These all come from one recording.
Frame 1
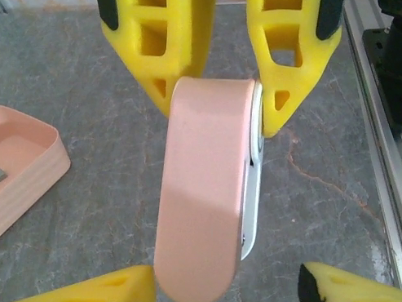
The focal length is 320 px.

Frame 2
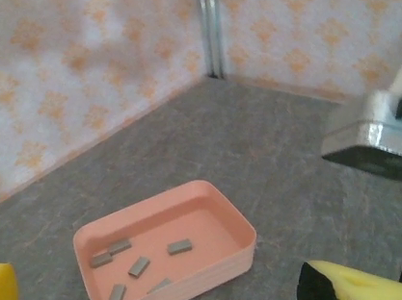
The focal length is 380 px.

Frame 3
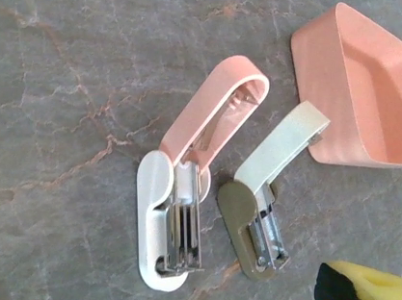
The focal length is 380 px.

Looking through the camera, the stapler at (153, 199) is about 178 mm away.
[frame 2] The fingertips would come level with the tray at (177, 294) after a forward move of 200 mm.
